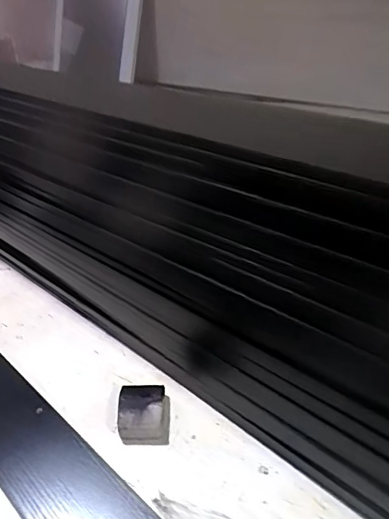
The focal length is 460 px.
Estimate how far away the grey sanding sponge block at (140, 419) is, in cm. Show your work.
Opposite edges: (143, 385), (143, 445)
Real size ≈ 7.3 cm
Size in the image = 445 − 385 = 60 px
Depth = focal length × real size / size in the image = 460 × 7.3 / 60 = 56.0 cm
